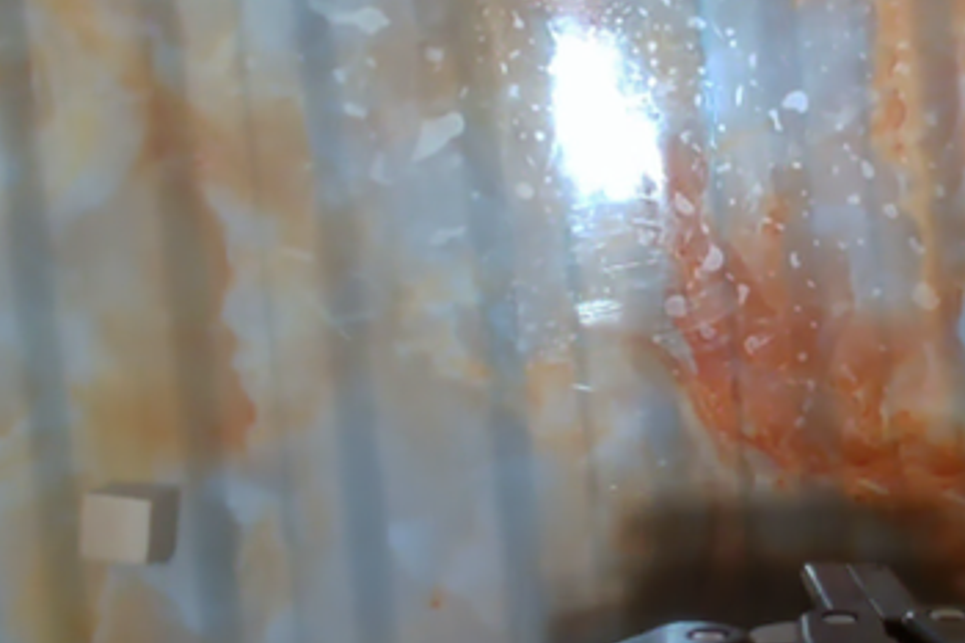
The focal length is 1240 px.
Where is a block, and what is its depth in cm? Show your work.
Pixel: (130, 509)
Edge pixels: (81, 524), (175, 524)
Span in pixels = 175 - 81 = 94 px
Real span ~ 2.8 cm
Depth = focal length * real span / span in pixels = 1240 * 2.8 / 94 = 36.9 cm
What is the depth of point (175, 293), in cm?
37.0
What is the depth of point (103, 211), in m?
0.370
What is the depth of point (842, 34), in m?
0.370
